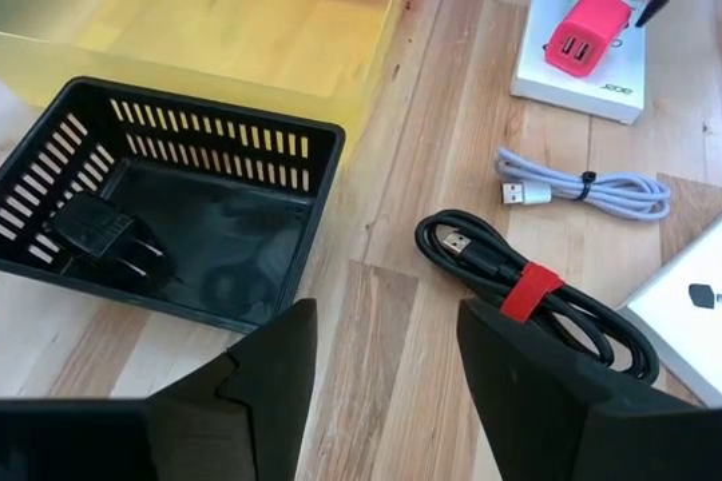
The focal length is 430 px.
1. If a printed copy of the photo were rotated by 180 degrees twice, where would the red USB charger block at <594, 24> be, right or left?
right
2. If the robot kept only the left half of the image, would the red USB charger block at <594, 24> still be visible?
no
